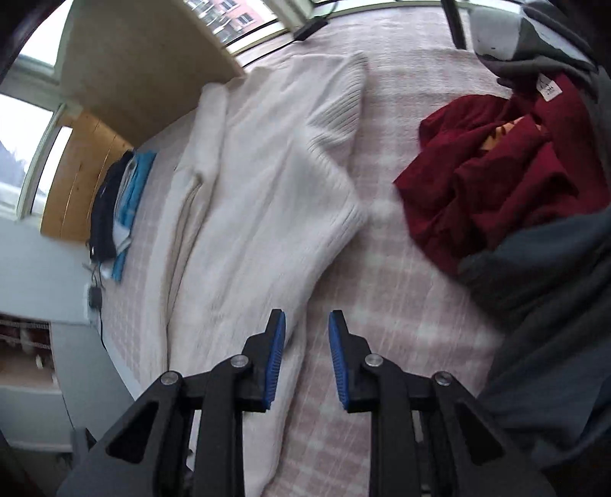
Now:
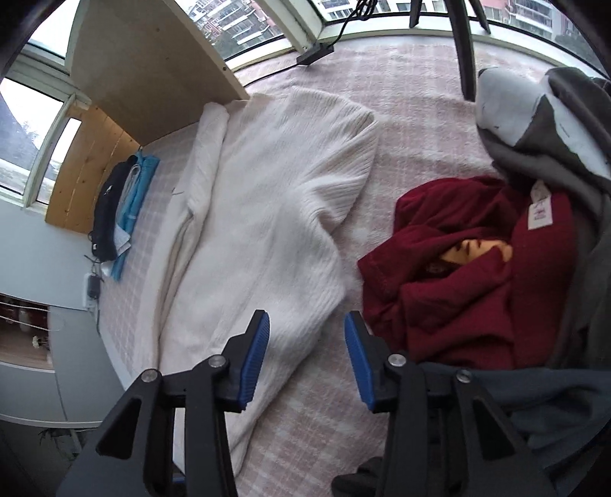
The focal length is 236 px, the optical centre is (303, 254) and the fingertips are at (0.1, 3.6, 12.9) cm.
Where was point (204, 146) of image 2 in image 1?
[207, 119]
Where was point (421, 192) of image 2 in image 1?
[441, 109]
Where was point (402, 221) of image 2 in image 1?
[430, 135]
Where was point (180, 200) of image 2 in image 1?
[184, 172]
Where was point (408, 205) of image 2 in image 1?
[432, 121]
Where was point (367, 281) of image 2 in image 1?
[409, 197]
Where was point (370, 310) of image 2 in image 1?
[417, 226]
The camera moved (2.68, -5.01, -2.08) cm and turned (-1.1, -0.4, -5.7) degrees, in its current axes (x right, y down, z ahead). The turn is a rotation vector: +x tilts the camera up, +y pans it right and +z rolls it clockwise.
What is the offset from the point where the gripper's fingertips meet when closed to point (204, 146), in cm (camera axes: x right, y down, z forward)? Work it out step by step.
Same point in image 1: (207, 119)
Lens distortion: too large to triangulate
Estimated depth ≈ 27.3 cm
Right of the camera ≈ -13.3 cm
Down from the camera ≈ -14.4 cm
From the fingertips = (right, down, depth) − fingertips = (-13.3, -14.4, 27.3) − (0.1, 3.6, 12.9) = (-13.4, -18.0, 14.4) cm
Is that point where the fingertips would close? no
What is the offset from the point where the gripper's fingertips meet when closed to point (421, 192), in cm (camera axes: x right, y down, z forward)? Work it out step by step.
Same point in image 1: (441, 109)
Lens distortion: too large to triangulate
Estimated depth ≈ 13.6 cm
Right of the camera ≈ 7.7 cm
Down from the camera ≈ -4.0 cm
From the fingertips = (right, down, depth) − fingertips = (7.7, -4.0, 13.6) − (0.1, 3.6, 12.9) = (7.6, -7.6, 0.7) cm
Is that point where the fingertips would close? no
